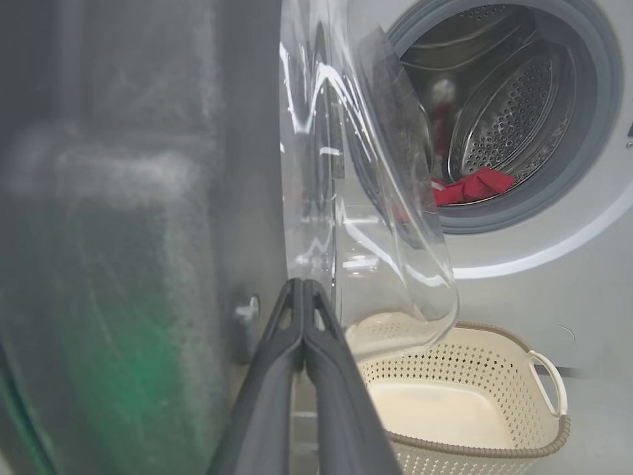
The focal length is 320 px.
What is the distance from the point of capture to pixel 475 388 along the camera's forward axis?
53.1cm

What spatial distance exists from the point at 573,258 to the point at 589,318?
13.4cm

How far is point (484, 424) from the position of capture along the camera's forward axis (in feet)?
1.601

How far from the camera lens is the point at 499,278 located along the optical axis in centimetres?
50.8

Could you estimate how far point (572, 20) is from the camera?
357mm

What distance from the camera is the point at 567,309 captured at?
20.33 inches

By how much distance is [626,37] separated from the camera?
0.348 m

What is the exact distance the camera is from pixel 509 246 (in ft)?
1.620

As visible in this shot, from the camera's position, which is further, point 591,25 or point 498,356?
point 498,356

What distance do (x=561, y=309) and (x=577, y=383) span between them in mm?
254

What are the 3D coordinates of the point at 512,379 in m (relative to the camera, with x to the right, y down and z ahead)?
(0.290, 0.210, 0.473)

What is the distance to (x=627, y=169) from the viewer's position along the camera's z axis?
403 mm

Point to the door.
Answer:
(106,198)

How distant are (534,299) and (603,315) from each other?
111 millimetres

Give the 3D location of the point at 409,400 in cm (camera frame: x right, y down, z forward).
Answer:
(16.3, 28.4, 55.2)

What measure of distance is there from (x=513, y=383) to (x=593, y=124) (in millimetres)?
365
